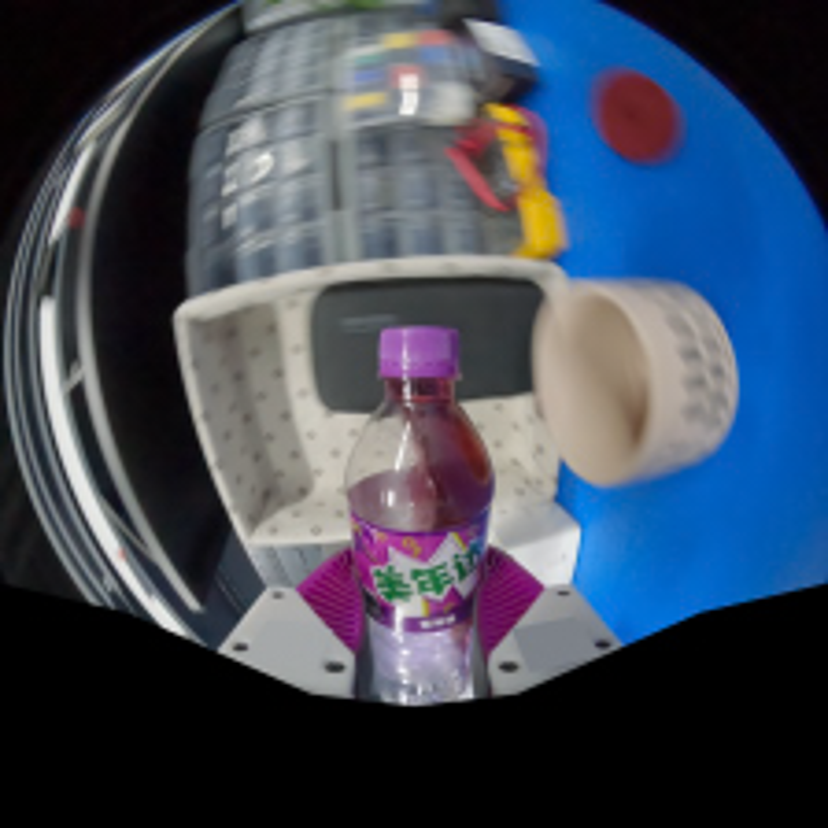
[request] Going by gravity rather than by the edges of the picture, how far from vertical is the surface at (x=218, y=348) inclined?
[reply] 81 deg
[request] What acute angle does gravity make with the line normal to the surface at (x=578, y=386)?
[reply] 86 deg
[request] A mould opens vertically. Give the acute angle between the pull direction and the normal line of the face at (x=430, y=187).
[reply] 89 deg
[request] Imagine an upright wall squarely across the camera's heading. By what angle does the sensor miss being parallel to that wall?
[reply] 8 deg
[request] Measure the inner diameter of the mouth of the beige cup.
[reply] 8.9 cm
